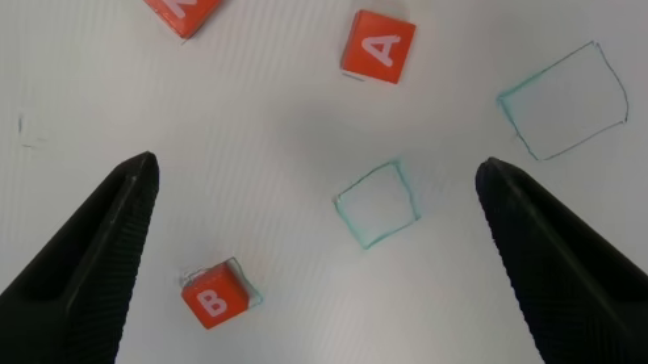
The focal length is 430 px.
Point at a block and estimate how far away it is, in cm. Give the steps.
Position in the image: (381, 34)
Opposite edges: (369, 76), (387, 17)
Apparent size = √((387 − 369)² + (76 − 17)²) = 62 px
Physical size ≈ 2.9 cm
Distance from the camera = focal length × physical size / apparent size = 430 × 2.9 / 62 = 20.1 cm
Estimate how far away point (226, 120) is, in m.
0.237
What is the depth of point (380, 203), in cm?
25.1
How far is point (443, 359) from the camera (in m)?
0.283
